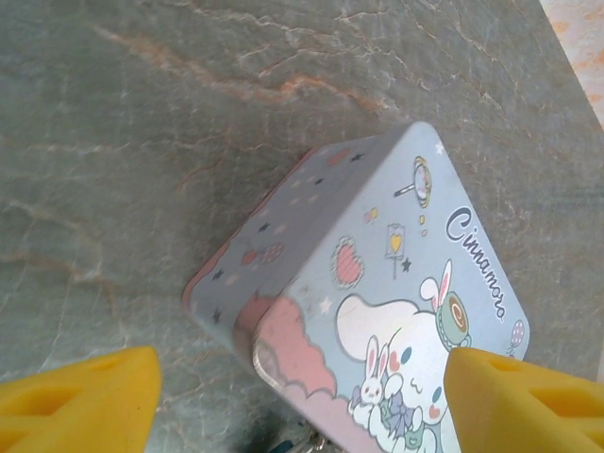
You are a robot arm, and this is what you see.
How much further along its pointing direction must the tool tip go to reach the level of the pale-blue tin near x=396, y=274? 64 millimetres ahead.
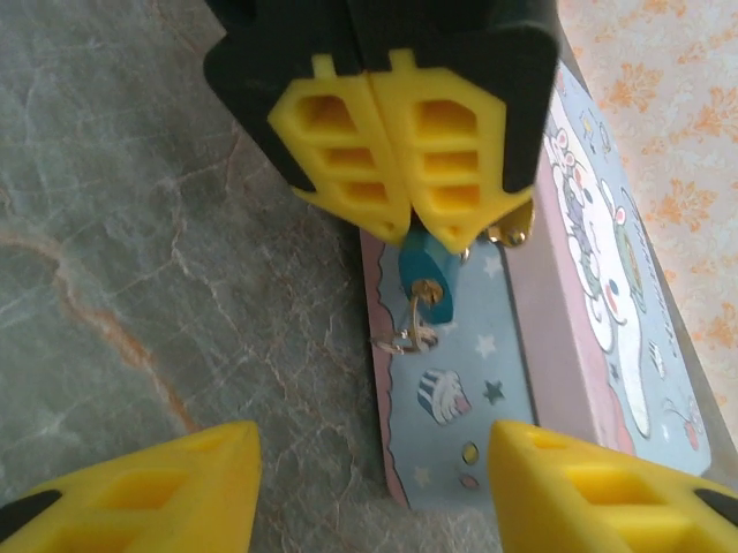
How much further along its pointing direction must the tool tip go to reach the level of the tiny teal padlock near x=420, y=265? 31 millimetres ahead.
